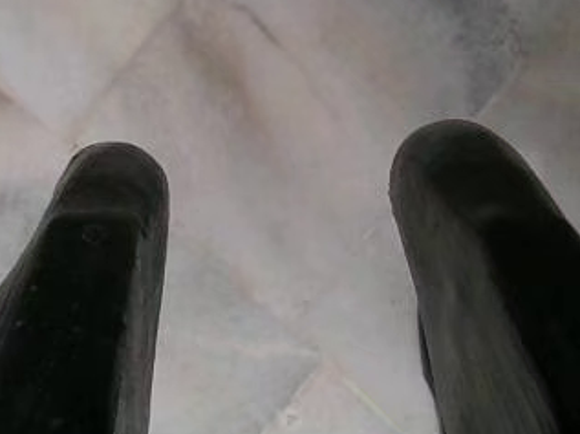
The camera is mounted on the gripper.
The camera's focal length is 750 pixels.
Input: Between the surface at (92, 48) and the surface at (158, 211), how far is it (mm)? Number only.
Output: 635
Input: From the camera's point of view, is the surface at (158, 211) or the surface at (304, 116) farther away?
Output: surface at (304, 116)
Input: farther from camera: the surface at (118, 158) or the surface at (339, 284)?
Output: surface at (339, 284)
